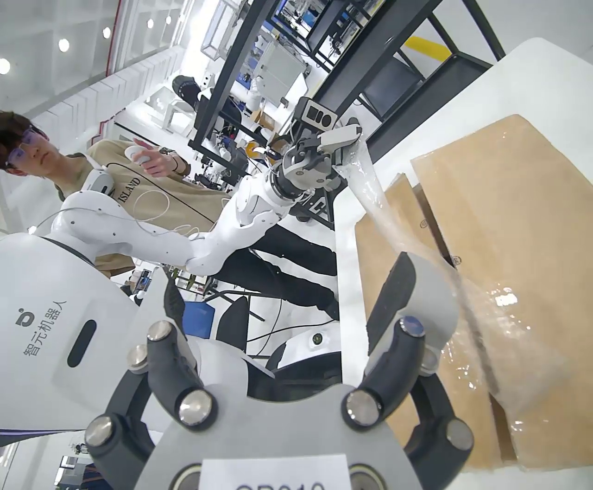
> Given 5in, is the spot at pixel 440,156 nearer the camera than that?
no
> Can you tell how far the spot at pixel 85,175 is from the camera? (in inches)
30.9in
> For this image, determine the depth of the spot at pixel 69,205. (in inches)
16.3in
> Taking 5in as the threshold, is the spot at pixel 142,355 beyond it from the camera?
no
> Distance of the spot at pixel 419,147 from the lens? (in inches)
20.9in
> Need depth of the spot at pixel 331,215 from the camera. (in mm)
1066mm
